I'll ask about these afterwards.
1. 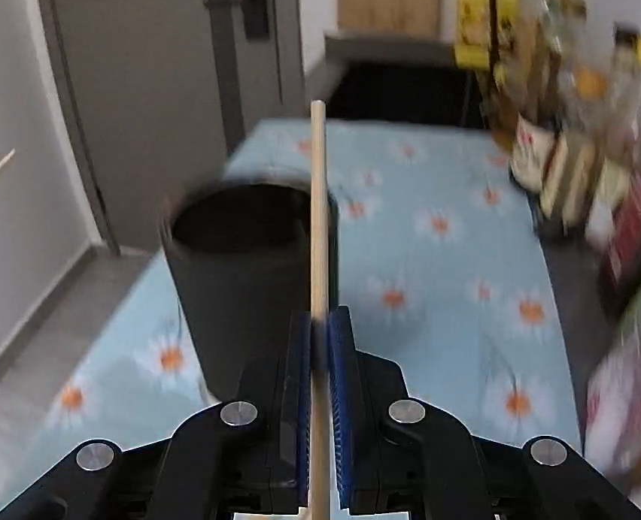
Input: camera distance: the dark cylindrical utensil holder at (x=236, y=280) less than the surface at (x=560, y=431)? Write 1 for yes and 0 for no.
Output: 1
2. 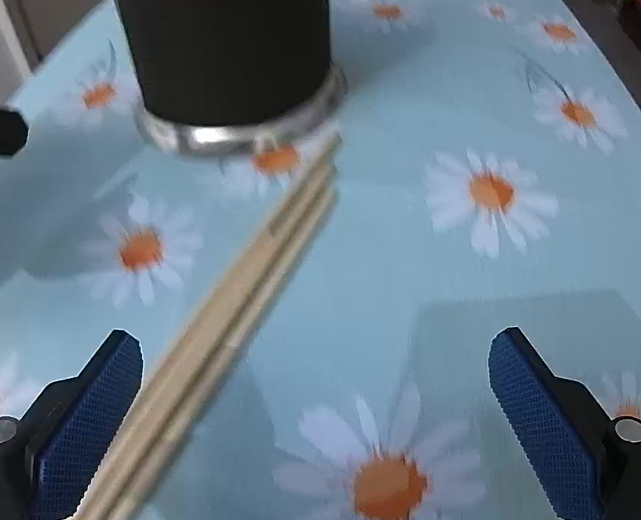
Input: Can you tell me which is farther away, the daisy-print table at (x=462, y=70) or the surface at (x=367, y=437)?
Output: the daisy-print table at (x=462, y=70)
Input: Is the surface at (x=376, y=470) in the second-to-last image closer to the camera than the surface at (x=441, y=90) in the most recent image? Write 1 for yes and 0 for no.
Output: 1
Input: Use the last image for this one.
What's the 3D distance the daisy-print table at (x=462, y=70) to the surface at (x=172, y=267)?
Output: approx. 20.3 cm
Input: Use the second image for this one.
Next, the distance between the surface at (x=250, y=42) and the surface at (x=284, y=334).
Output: approx. 11.9 cm
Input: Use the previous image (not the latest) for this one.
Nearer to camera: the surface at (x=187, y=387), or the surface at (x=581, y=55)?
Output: the surface at (x=187, y=387)
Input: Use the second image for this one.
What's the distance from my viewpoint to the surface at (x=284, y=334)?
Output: approx. 16.4 cm
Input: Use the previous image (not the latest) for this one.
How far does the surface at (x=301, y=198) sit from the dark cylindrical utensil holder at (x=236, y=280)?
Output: approx. 8.9 cm
